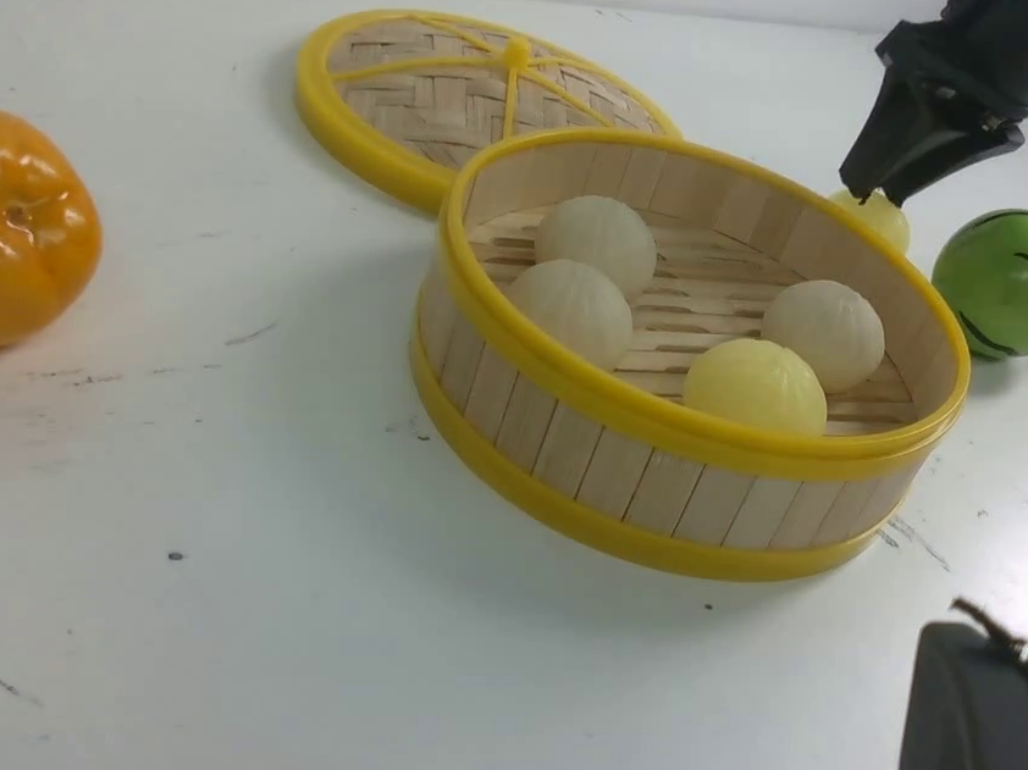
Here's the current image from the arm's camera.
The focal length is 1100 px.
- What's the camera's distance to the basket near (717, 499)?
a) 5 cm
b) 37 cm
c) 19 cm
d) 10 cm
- b)
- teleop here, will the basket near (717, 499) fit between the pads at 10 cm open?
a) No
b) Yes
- a)
